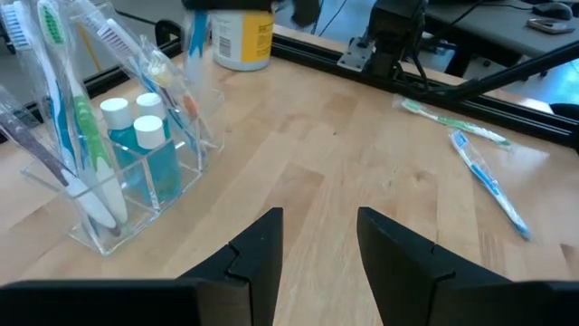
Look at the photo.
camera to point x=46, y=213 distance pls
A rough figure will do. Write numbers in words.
twenty-seven centimetres
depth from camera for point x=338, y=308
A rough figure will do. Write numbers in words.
twenty-five centimetres
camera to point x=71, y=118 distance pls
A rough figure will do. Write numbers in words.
twenty-two centimetres
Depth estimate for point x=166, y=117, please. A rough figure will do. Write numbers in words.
twenty-eight centimetres
